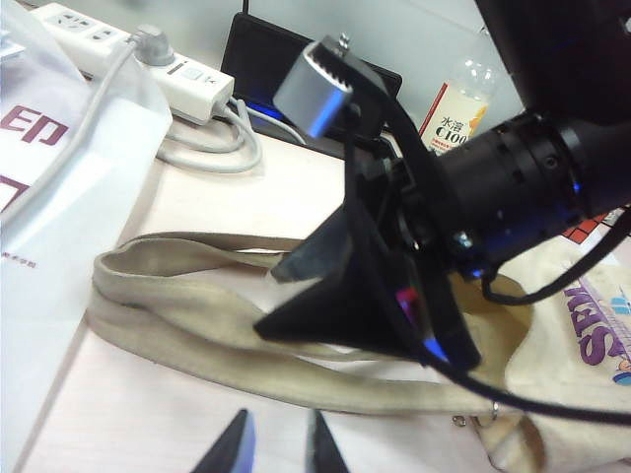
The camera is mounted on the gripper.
I'm trying to figure out if the spot at (36, 221) or the spot at (215, 22) is closer to the camera. Which? the spot at (36, 221)
Find which of the spot at (279, 301) and the spot at (138, 300) lies farther from the camera. the spot at (279, 301)
Can you tell how far the spot at (328, 338) is from the camera? 20.4cm
distance from camera to the spot at (439, 30)? 59.4cm
Tell me the distance between the camera and the spot at (433, 55). 61.5cm
Judging from the image, how far is the spot at (433, 55) from the spot at (36, 221)? 53.4cm
